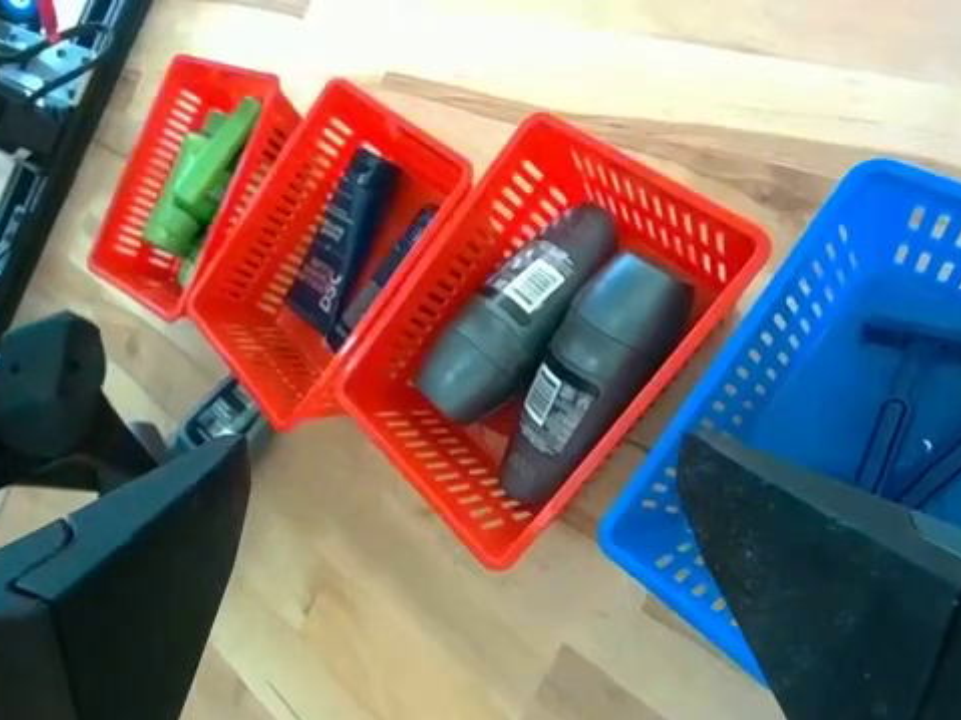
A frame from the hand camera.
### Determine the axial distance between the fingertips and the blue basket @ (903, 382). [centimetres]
10.3 centimeters

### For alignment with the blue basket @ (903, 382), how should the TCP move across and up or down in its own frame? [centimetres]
Right 15.0 centimeters, then down 2.6 centimeters

